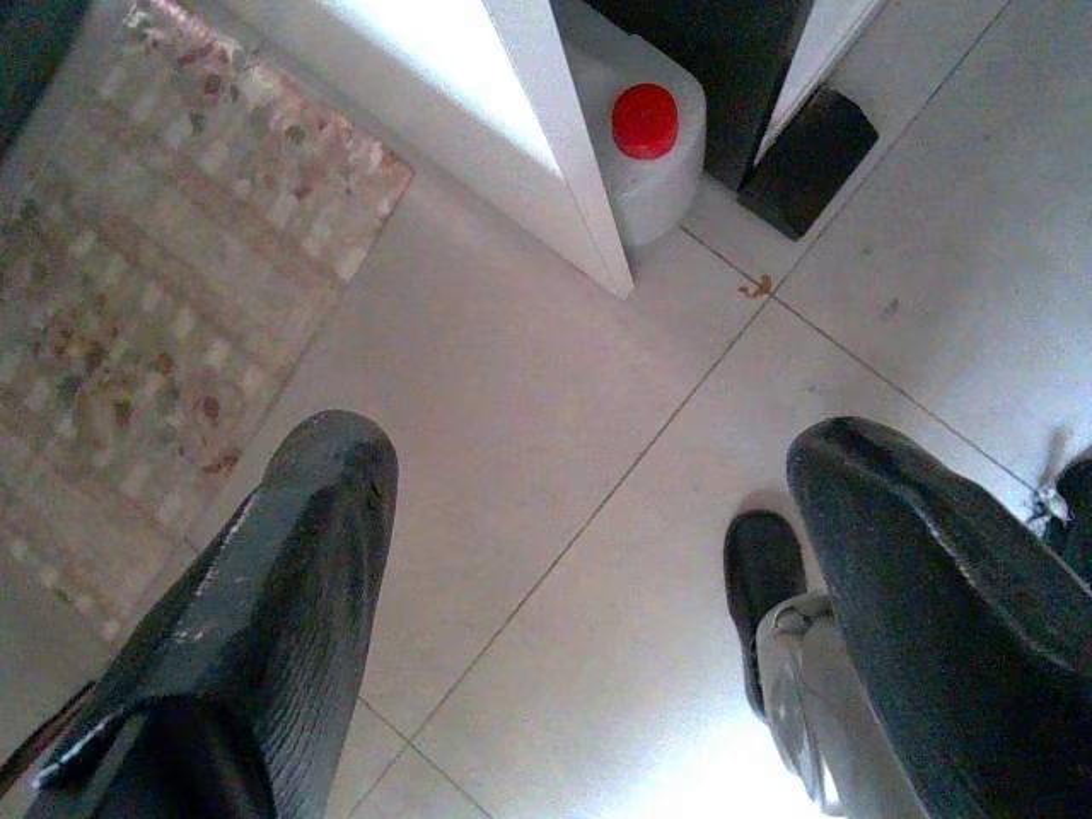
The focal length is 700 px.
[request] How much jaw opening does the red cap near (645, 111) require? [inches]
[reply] 1.6 in
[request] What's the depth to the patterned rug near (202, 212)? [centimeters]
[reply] 76.1 cm
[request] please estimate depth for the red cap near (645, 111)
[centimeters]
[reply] 42.5 cm
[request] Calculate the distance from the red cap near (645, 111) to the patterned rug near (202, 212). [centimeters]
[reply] 55.6 cm
